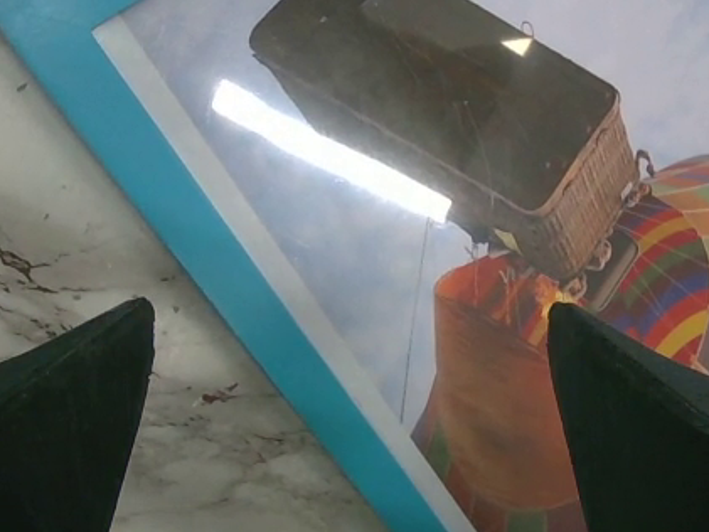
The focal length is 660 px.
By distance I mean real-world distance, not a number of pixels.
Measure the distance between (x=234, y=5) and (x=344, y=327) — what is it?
0.415 ft

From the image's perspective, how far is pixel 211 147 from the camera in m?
0.228

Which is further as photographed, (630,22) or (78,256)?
(630,22)

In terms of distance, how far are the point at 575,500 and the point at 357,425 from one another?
156mm

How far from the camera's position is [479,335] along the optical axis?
0.300 m

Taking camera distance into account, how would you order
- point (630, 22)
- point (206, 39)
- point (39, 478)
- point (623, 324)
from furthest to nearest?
point (623, 324), point (630, 22), point (206, 39), point (39, 478)

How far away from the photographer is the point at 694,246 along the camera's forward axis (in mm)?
358

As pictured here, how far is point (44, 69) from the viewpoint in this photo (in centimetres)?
19.3

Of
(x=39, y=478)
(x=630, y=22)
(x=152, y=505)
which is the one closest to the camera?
(x=39, y=478)

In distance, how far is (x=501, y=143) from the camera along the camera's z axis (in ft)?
0.927

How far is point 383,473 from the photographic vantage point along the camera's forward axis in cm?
28.4

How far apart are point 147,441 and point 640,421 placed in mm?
199

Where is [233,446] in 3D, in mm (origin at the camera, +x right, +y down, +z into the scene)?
(-48, 72, 267)

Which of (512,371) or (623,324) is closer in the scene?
(512,371)

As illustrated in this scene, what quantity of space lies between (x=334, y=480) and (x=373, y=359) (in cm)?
6.0

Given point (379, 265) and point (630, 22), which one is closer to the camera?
point (379, 265)

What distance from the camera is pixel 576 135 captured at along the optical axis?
302mm

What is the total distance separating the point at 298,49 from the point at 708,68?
0.754ft

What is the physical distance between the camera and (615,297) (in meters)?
0.337

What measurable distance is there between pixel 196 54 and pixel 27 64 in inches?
2.02

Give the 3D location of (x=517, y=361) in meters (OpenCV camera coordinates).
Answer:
(0.078, 0.045, 0.314)

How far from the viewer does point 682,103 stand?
1.083ft

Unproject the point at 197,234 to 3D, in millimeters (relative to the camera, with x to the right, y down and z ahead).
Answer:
(-53, -11, 228)
